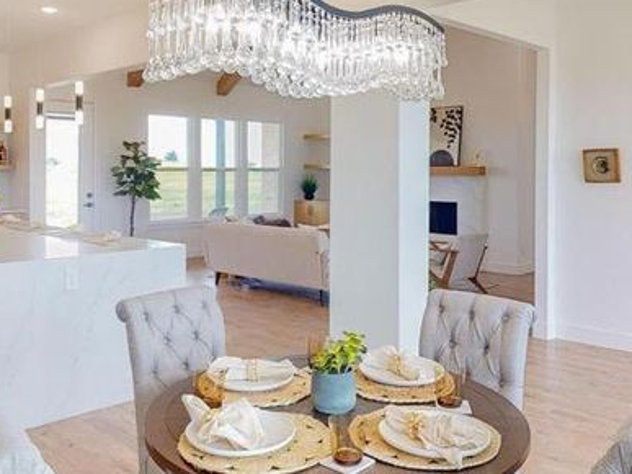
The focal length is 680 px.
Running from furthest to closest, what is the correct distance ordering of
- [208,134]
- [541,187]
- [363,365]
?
[208,134]
[541,187]
[363,365]

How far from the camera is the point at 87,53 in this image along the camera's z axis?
21.2 ft

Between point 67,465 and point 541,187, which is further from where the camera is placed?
point 541,187

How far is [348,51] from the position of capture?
8.41ft

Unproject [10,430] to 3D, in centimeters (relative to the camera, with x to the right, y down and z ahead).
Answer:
(-60, 37, 137)

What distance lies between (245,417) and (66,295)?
2454 mm

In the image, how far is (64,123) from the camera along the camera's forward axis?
8276 millimetres

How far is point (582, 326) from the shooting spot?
545 cm

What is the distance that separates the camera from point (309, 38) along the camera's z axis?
238cm

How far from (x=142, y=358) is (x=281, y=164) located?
855 cm

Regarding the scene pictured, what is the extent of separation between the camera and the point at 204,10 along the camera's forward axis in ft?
7.04

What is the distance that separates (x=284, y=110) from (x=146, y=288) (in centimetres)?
696

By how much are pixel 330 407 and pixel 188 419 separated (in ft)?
1.31

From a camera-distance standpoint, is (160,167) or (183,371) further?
(160,167)

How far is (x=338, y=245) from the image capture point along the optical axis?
4.26 m

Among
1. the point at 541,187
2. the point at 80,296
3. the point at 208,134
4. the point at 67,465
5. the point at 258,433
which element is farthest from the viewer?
the point at 208,134

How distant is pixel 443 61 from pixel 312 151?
27.7 feet

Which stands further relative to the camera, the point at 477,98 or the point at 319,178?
the point at 319,178

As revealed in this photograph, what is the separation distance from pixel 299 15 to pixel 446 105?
782 cm

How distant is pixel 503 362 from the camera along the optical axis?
2.44 m

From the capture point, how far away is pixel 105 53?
6.20 metres

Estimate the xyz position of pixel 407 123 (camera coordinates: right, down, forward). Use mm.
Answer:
(532, -676, 3925)

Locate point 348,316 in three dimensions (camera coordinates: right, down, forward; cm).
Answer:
(20, 47, 426)
